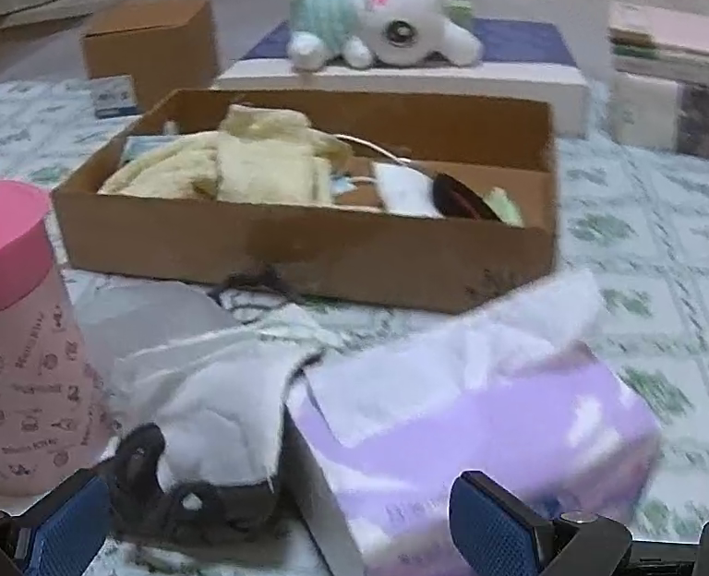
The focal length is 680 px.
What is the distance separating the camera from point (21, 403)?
0.937 ft

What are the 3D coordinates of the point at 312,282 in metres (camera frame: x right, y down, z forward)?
(-0.026, -0.003, 0.426)

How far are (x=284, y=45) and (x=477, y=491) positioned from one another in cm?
69.3

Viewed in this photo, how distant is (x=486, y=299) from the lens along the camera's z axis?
0.404 metres

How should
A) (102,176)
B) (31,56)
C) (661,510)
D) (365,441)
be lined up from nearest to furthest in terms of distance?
(365,441) → (661,510) → (102,176) → (31,56)

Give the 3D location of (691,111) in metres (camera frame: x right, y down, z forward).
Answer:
(0.324, -0.169, 0.590)

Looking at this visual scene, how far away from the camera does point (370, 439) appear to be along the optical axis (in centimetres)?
24.3

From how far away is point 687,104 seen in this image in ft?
1.934

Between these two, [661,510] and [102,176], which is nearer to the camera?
[661,510]

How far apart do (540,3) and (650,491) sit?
3.402 feet

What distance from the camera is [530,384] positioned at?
0.859 feet

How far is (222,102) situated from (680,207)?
0.403 metres

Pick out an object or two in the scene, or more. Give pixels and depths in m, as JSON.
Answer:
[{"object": "white-and-grey cloth", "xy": [222, 416], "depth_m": 0.259}, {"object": "cardboard tray", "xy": [307, 241], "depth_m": 0.409}]

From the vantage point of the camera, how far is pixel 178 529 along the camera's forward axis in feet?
0.887

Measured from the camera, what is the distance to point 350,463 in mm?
236

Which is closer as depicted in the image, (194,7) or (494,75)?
(494,75)

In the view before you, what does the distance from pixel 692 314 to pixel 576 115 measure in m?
0.270

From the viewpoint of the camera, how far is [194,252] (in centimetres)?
43.6
